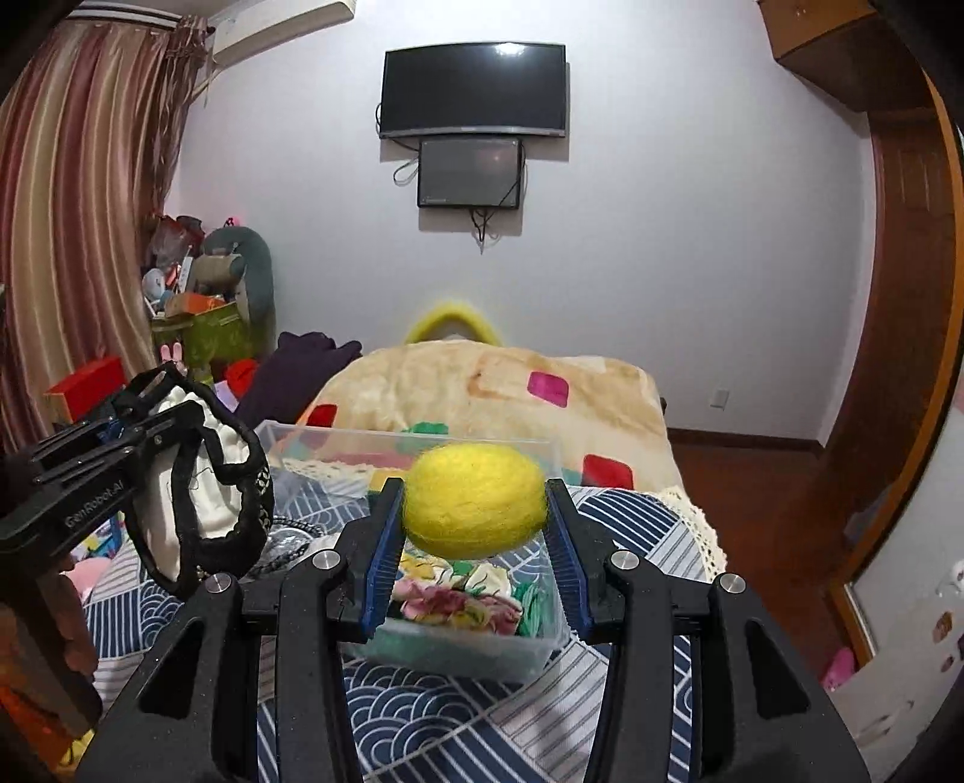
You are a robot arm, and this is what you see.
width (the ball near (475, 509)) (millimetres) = 40
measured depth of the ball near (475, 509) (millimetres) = 94
